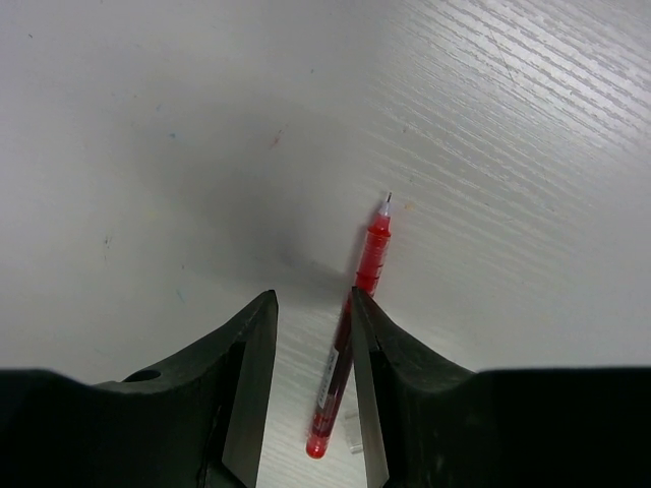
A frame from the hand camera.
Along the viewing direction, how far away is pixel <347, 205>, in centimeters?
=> Pixel <347, 205> sits about 14.8 centimeters away.
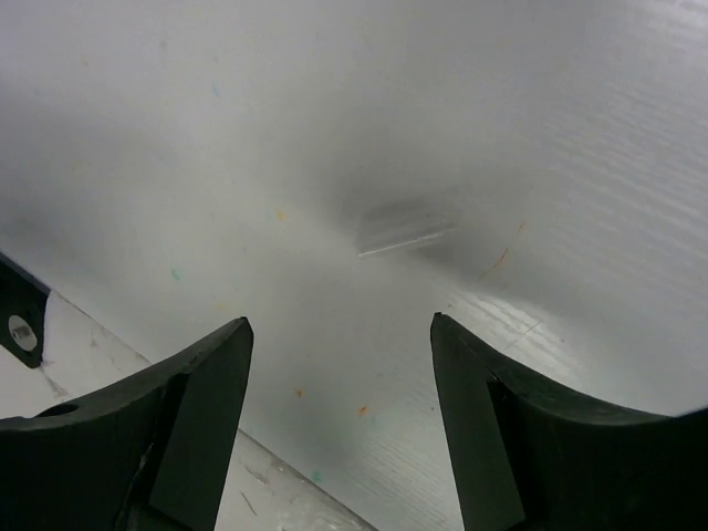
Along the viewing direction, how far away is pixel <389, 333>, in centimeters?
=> Pixel <389, 333> sits about 20.6 centimeters away.
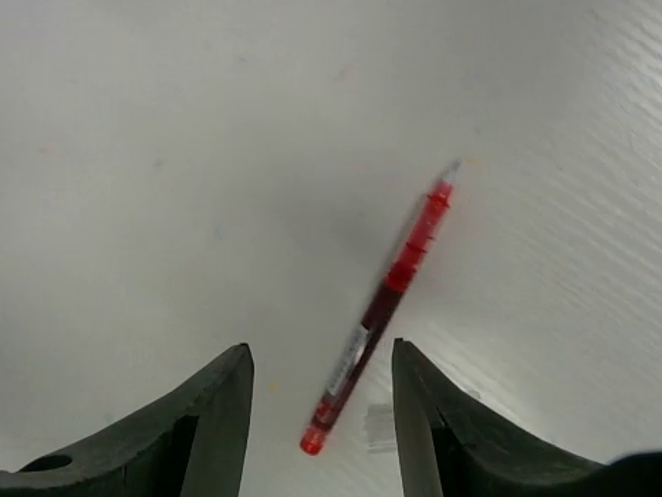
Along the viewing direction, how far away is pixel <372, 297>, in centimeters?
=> Pixel <372, 297> sits about 20.4 centimeters away.
